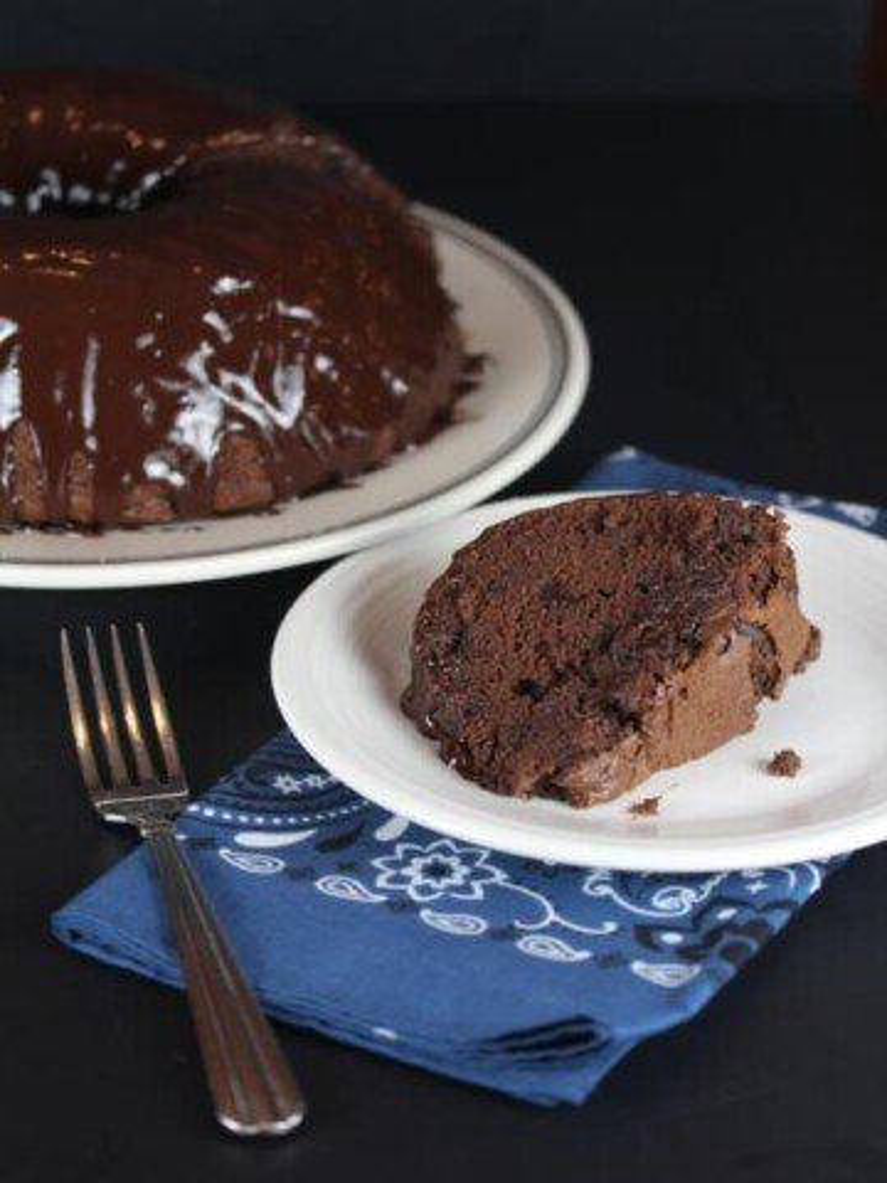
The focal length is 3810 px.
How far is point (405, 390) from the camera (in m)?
1.208
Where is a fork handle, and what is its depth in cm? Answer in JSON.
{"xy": [225, 1006], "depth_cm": 89.4}
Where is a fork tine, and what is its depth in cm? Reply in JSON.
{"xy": [158, 708], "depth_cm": 103.6}
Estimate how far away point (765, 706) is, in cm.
102.6
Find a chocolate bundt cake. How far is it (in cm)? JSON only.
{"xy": [607, 642], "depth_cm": 100.7}
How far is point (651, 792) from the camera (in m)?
0.980
